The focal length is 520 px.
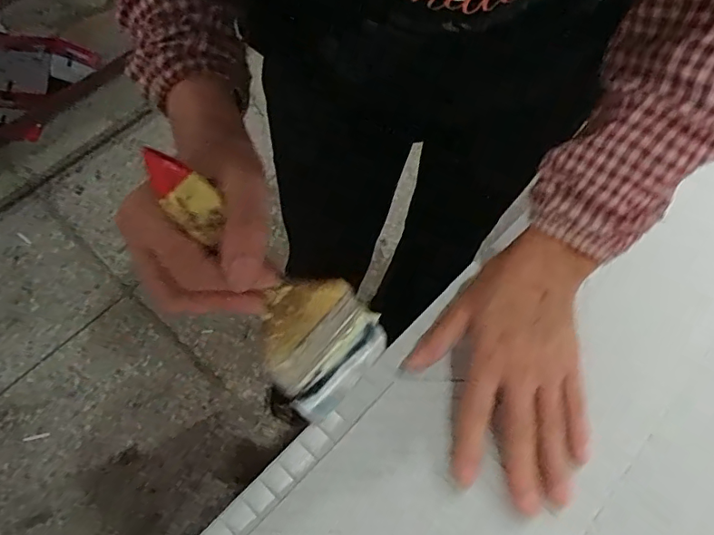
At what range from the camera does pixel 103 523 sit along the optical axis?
1019 millimetres

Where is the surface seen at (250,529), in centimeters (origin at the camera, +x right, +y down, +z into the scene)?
(-6.6, 16.5, 33.0)

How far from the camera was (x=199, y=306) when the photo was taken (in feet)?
0.878

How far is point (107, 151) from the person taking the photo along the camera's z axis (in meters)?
1.463

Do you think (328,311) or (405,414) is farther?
(405,414)

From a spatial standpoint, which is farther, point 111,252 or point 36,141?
point 36,141

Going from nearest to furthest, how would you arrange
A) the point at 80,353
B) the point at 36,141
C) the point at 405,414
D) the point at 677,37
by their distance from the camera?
the point at 677,37, the point at 405,414, the point at 80,353, the point at 36,141

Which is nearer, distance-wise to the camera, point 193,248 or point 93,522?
point 193,248

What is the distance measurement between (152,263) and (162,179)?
0.139 feet

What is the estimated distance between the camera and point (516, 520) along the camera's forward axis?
1.062ft

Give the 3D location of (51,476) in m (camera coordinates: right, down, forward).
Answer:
(-0.610, 0.418, 1.059)

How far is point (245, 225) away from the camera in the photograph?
10.08 inches

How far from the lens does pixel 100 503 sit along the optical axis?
103.7 cm

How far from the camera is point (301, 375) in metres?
0.319

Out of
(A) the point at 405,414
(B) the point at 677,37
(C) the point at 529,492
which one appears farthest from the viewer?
(A) the point at 405,414

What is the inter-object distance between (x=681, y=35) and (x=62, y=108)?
1531 mm

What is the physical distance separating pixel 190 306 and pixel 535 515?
9.68 inches

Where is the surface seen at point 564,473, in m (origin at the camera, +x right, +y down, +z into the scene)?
(0.133, 0.132, 0.331)

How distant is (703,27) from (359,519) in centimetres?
35.2

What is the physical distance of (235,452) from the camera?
1.072m

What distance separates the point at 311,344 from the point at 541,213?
0.559ft

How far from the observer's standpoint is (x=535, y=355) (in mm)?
334

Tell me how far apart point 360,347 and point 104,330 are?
104.1 cm
